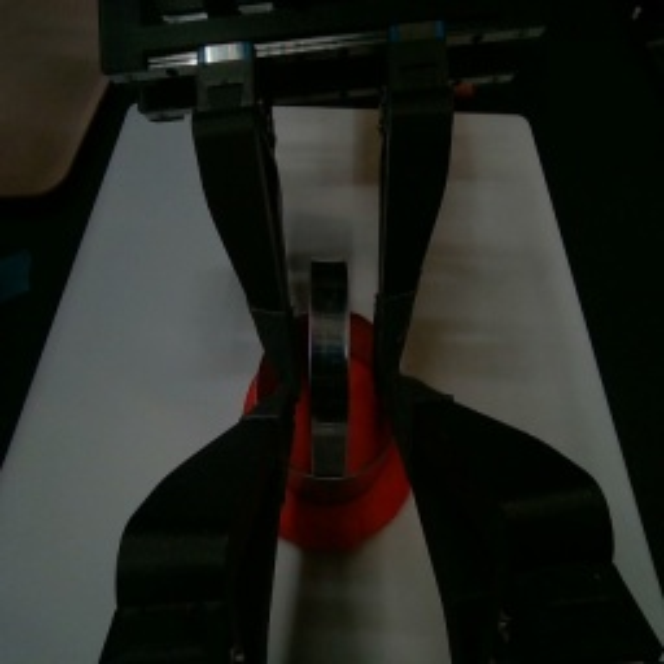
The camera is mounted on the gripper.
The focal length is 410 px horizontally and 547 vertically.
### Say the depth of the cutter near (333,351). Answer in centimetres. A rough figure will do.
about 12cm

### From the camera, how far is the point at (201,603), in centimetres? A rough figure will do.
about 7cm

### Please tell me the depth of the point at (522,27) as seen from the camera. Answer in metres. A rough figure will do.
about 0.12m

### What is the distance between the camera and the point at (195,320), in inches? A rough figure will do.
about 8in

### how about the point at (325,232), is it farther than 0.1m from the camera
yes

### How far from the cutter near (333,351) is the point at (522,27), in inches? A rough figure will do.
about 4in

